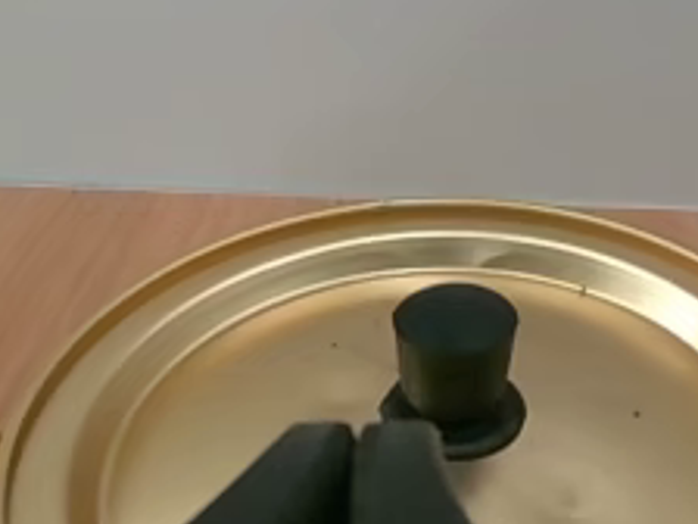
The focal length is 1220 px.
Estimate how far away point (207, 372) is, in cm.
26.4
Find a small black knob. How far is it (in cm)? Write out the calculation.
Location: (453, 325)
Edge pixels: (451, 285), (451, 456)
Apparent size = 456 - 285 = 171 px
Real size ≈ 3.1 cm
Depth = focal length × real size / apparent size = 1220 × 3.1 / 171 = 22.1 cm
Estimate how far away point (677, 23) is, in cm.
41.1
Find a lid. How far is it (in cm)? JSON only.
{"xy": [680, 494], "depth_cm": 22.2}
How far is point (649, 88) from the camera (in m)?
0.424
